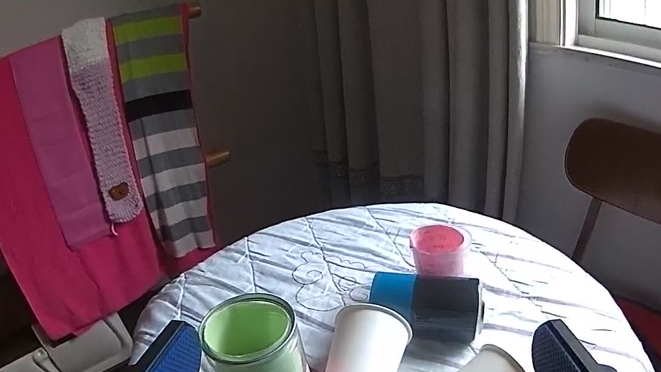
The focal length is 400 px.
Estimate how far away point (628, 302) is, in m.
0.761
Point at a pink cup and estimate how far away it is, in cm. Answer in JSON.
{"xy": [439, 247], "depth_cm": 44.4}
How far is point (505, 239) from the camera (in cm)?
53.6
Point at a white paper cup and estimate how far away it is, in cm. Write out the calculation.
Pixel: (370, 335)
Endpoints: (328, 355), (397, 369)
Apparent span = sqrt((397 - 328)^2 + (369 - 355)^2) = 70 px
Real span: about 5.9 cm
Depth = focal length * real span / apparent span = 400 * 5.9 / 70 = 33.7 cm
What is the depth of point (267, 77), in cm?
145.1
